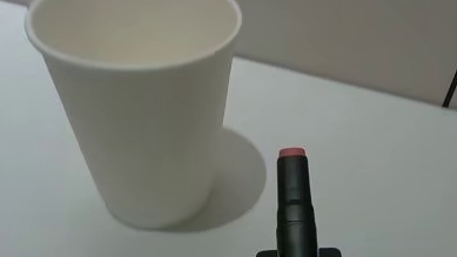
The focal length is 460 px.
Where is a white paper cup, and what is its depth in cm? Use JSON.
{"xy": [134, 44], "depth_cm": 24.0}
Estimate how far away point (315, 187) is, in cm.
29.0
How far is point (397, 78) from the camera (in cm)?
35.6
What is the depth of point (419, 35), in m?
0.328
